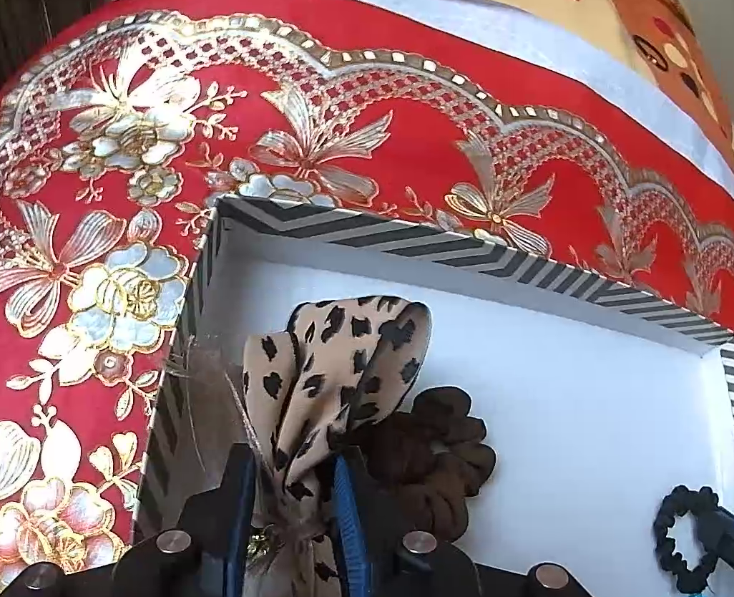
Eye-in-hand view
The range from the camera to pixel (86,568) is 104 mm.
The camera sees pixel (62,485) at a depth of 115 mm.
Checking pixel (78,240) against pixel (318,531), the one with less depth is pixel (318,531).
Relative to the camera, pixel (96,447) sits at a depth of 126 mm.
The range from the camera to pixel (129,322) is 153 mm.
Measured in 3D, the distance from pixel (7,399) to pixel (78,240) is 77 mm.
The photo places pixel (7,399) at a depth of 122 mm.
